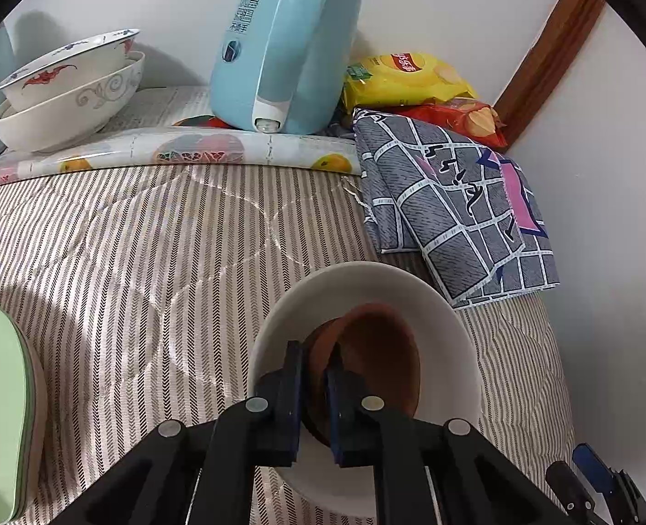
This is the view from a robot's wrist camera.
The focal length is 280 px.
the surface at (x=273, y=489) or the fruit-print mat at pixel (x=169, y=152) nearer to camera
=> The surface at (x=273, y=489)
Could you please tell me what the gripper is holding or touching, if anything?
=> A brown bowl
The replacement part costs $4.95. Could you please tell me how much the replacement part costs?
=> The replacement part costs $4.95.
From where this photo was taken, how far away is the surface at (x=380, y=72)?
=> 28.4 centimetres
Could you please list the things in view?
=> Gripper, bowls, striped quilted cover, light blue appliance, folded patterned cloth, yellow and red packets, fruit-print item, green dish
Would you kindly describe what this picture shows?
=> A black gripper reaches into a round white dish on a striped quilted surface, with various household items arranged around the edges.
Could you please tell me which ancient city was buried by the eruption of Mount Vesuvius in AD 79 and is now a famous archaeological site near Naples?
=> That city was Pompeii.
